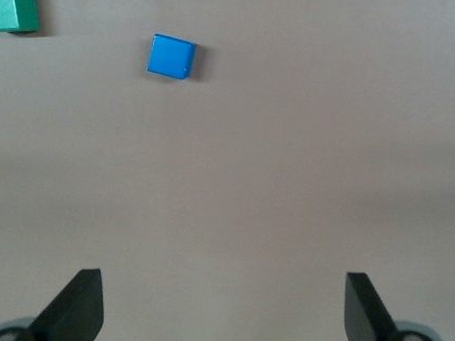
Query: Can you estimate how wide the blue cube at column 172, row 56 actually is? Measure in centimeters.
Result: 6
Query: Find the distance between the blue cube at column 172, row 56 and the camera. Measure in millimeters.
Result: 535
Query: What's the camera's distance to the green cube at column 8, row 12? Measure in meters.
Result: 0.52
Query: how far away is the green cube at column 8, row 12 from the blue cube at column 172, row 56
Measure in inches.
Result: 9
